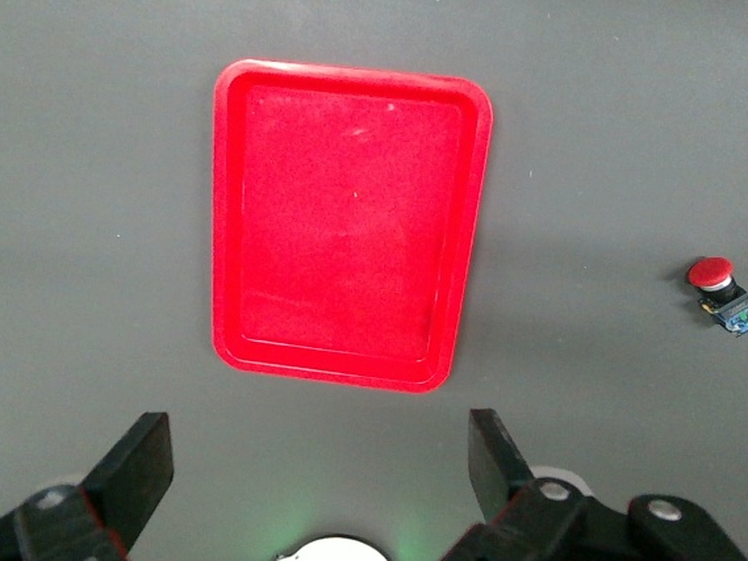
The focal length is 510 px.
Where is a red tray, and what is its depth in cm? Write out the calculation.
Pixel: (347, 170)
Edges: (326, 380), (357, 68)
Span in the image = sqrt((357 - 326)^2 + (380 - 68)^2) = 314 px
Real span: about 33.2 cm
Depth = focal length * real span / span in the image = 510 * 33.2 / 314 = 53.9 cm
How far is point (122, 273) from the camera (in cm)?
58.7
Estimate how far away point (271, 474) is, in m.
0.65
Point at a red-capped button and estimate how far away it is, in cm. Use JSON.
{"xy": [713, 271], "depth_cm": 49.8}
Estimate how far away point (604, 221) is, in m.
0.52
